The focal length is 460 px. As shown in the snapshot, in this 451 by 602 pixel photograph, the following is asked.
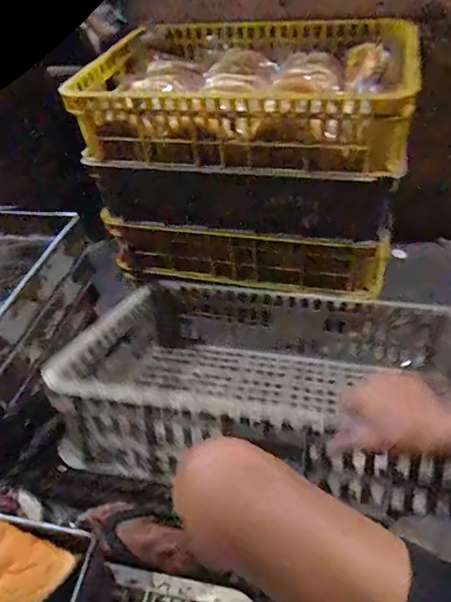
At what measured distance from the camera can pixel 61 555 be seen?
1.684 ft

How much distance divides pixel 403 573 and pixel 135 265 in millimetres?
812

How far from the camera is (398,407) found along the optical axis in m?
0.461

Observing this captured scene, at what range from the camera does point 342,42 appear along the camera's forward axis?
98.4 cm

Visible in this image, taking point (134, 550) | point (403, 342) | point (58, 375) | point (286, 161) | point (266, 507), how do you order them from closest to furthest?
point (266, 507) → point (58, 375) → point (134, 550) → point (286, 161) → point (403, 342)

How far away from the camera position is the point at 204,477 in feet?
1.229

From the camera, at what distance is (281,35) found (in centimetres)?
101.5

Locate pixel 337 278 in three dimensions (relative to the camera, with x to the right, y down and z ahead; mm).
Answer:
(227, -45, 921)

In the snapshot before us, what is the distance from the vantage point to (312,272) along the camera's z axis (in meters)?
0.929

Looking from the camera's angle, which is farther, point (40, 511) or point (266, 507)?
point (40, 511)

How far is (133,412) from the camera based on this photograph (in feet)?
1.859

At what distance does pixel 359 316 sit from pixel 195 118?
18.14 inches

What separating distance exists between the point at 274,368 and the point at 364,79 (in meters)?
0.572

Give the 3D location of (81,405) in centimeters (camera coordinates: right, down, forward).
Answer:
(-18.2, 13.2, 57.8)

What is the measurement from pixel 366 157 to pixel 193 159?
0.978 ft

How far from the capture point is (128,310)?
32.00 inches

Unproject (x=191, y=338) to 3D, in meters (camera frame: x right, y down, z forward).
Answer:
(-0.071, 0.078, 0.958)

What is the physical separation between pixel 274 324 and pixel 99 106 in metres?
0.518

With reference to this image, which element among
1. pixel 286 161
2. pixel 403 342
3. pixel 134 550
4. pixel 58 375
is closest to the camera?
pixel 58 375

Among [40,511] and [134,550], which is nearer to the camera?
[134,550]

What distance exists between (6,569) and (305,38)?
108.8 centimetres

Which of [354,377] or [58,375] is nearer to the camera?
[58,375]

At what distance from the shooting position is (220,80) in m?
0.919
